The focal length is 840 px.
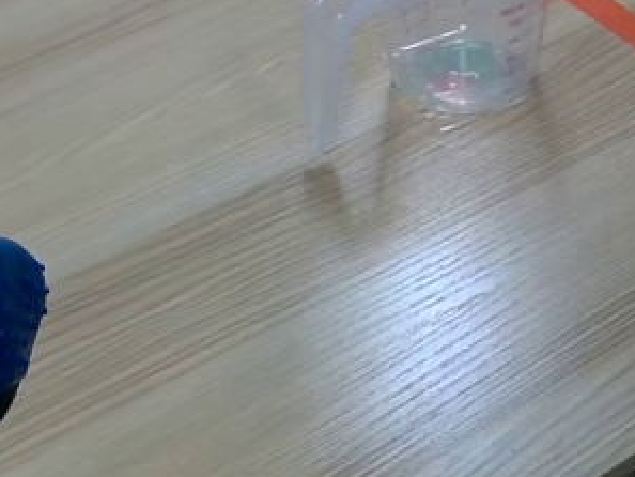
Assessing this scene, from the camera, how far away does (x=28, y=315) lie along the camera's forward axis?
4.06 inches

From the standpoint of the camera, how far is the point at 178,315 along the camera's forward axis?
36.3cm

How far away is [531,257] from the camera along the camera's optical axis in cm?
35.8

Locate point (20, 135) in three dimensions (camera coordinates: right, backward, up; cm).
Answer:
(-16.1, -45.5, 5.6)

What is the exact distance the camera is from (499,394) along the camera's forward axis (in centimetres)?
31.9

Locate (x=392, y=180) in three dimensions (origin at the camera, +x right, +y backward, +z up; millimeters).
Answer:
(35, -397, 27)

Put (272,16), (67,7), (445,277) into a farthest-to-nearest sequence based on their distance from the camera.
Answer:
1. (67,7)
2. (272,16)
3. (445,277)

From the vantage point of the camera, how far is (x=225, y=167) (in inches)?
16.44

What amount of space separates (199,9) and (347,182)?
17.9cm

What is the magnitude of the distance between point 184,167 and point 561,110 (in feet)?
0.617

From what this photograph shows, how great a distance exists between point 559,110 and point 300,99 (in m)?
0.132

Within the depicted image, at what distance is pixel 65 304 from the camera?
37.5 centimetres

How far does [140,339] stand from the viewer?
35.8 cm

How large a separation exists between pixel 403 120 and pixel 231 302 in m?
0.132

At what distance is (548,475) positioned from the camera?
0.970 feet

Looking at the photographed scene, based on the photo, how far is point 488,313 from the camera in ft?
1.125

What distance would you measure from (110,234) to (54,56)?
0.156 m

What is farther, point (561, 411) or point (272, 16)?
point (272, 16)

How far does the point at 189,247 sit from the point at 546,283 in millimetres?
159

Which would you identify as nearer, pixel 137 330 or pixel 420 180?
pixel 137 330

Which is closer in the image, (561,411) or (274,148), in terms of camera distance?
(561,411)

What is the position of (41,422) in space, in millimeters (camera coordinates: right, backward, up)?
(-111, -338, -74)

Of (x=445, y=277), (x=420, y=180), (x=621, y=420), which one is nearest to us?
(x=621, y=420)
